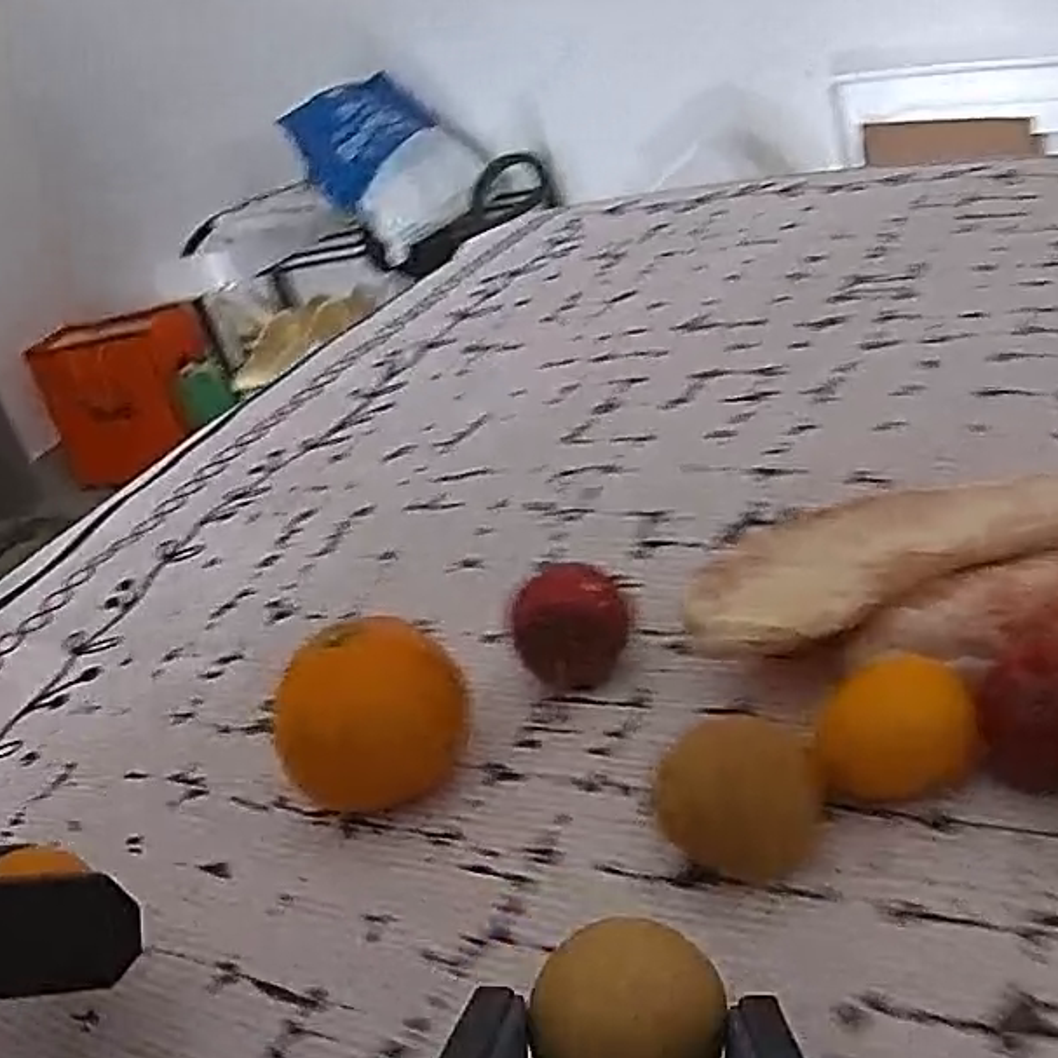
- Is the small mandarin at column 896, row 720 a place that the tan round fruit at column 623, row 1018 reaches by moving closer to the camera or farther from the camera?
= farther
- Would the brown fruit at column 734, row 797 be too wide to fit between fingers spread 0.46 inches apart?
= yes
- If the robot picked up the brown fruit at column 734, row 797 and carried it to the tan round fruit at column 623, row 1018, would that object end up farther from the camera or closer to it than where it started?
= closer
